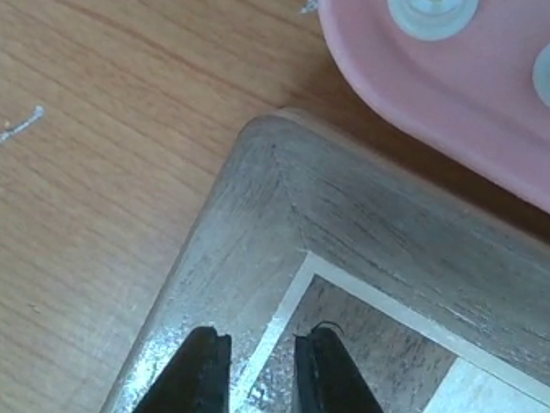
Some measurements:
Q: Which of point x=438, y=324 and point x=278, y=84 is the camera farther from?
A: point x=278, y=84
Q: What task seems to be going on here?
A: Possibly moving game pieces
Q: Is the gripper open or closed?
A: Open
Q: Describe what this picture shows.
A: Two black gripper fingers are over the corner of a framed, checkered board on a wooden surface, with a pink tray holding round white pieces nearby.
